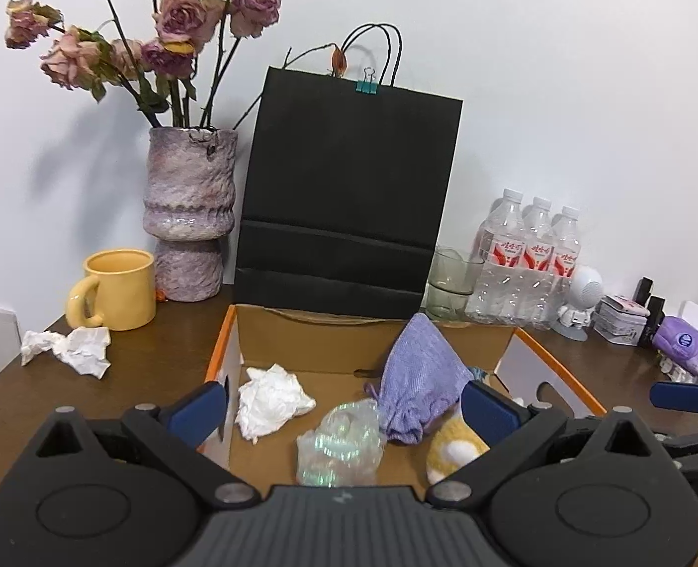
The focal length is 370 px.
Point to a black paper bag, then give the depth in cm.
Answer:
(346, 199), 45.9 cm

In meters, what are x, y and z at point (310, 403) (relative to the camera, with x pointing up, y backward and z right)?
(-0.105, -0.313, -0.034)

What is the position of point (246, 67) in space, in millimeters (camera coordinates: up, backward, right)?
(329, -481, -153)

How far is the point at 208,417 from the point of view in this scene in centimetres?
11.9

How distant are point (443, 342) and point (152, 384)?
11.77 inches

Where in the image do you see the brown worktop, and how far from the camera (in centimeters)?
[157,353], 36.8 centimeters

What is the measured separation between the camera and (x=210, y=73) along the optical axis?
48.0 centimetres

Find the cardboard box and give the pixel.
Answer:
[297,330]

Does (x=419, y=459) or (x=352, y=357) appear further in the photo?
(x=352, y=357)

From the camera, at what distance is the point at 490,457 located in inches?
2.75

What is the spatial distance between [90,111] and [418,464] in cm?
70.8

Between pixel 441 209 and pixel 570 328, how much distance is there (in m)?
0.39

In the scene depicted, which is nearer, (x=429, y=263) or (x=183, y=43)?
(x=183, y=43)

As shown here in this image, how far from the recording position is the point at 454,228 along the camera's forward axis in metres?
0.60

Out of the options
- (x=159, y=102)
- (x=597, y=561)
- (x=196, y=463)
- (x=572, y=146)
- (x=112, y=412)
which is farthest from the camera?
(x=572, y=146)

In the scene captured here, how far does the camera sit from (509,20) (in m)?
0.47

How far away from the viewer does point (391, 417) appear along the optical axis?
11.66 inches

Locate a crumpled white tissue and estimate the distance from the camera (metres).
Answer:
(272, 400), 0.294 metres

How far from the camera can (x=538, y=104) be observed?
0.52 meters

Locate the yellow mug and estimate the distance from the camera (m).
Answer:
(118, 291), 0.371 m

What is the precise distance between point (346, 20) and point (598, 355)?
0.70 m

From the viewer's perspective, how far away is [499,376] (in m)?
0.43
